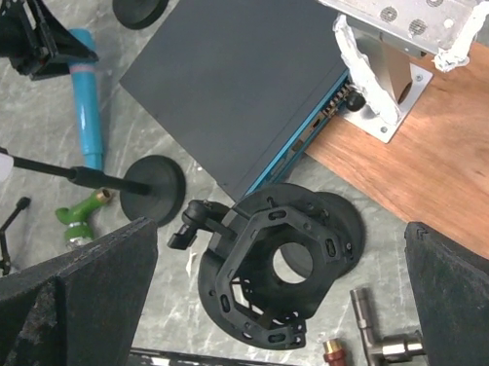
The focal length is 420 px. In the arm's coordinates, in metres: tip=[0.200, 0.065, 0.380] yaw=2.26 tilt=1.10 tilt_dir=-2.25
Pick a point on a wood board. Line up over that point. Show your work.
Wood board: pixel (467, 167)
Spot straight below the gripper: (410, 249)
Gap right in the picture ≈ 0.067 m
Gap up in the picture ≈ 0.089 m
Picture right, in the arm's axes = (cos(yaw), sin(yaw)) = (cos(2.26), sin(2.26)) = (-0.636, 0.772)
Picture up, in the arm's axes = (-sin(yaw), cos(yaw)) = (-0.772, -0.636)
Move = gap right · picture right + gap up · picture up = 0.067 · (-0.636, 0.772) + 0.089 · (-0.772, -0.636) = (-0.111, -0.005) m
Goal = tip + move = (0.200, 0.065) + (-0.111, -0.005) = (0.089, 0.060) m
Length of the move = √((-0.111)² + (-0.005)²) = 0.111 m
Already lined up (within 0.02 m)? 0.111 ≥ 0.02, so no
